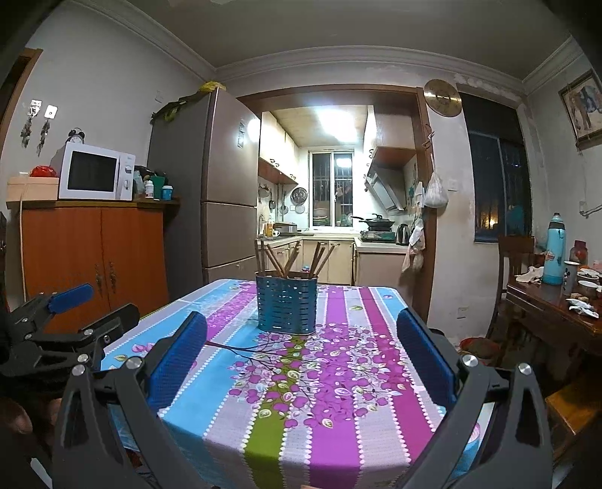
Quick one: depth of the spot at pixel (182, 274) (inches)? 46.9 in
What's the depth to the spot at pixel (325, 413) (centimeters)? 27.2 cm
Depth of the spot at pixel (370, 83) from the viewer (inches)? 57.4 in
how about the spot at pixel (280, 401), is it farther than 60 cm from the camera No
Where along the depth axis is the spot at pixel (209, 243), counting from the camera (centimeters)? 114.5 cm
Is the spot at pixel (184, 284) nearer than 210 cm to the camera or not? Yes
